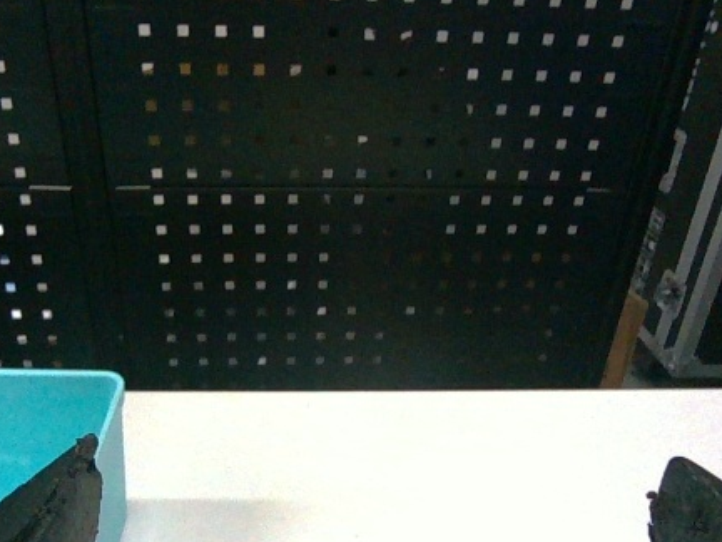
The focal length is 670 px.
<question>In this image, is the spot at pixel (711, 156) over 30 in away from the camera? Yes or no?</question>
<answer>Yes.</answer>
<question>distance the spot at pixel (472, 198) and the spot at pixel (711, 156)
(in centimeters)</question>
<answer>Approximately 92.6 cm.</answer>
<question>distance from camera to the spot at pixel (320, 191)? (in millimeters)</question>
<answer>749 mm, roughly.</answer>
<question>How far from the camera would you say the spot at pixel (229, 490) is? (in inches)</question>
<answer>Depth: 17.4 in.</answer>
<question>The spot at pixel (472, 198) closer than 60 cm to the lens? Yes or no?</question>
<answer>No.</answer>
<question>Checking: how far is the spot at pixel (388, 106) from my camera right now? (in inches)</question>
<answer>Roughly 28.2 in.</answer>
